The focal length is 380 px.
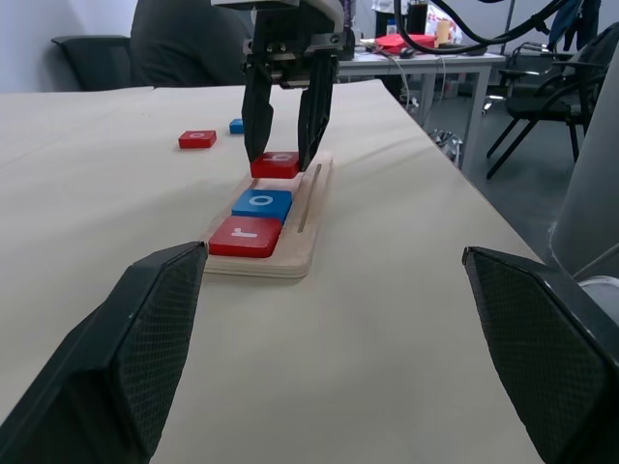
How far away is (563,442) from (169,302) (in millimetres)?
75

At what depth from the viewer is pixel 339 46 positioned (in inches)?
9.41

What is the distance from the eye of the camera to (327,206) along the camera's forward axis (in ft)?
0.812

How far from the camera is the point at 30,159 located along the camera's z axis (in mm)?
355

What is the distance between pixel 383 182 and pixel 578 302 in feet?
0.731

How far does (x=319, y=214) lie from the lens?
22.8 centimetres

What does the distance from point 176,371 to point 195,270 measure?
0.080ft

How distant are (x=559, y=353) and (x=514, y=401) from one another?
0.77 inches

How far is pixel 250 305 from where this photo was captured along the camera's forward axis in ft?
0.557

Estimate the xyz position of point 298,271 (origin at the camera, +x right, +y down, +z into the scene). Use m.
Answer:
(-0.005, 0.018, 0.185)

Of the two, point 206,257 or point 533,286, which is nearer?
point 533,286

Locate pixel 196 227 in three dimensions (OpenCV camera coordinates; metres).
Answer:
(-0.068, -0.004, 0.230)

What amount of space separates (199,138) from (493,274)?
0.325 m

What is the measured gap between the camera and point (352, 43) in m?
0.255

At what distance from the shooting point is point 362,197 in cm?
25.9

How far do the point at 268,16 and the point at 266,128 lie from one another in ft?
0.228

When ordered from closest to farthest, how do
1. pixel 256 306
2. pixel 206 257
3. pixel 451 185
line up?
pixel 206 257 < pixel 256 306 < pixel 451 185

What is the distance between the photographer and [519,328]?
0.248 ft

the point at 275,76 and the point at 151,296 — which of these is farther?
the point at 275,76

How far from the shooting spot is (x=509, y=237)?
21.8cm

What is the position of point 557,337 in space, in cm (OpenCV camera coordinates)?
(4.3, 1.8, 6.5)

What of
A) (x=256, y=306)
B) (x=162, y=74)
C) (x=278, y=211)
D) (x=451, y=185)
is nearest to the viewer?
(x=256, y=306)
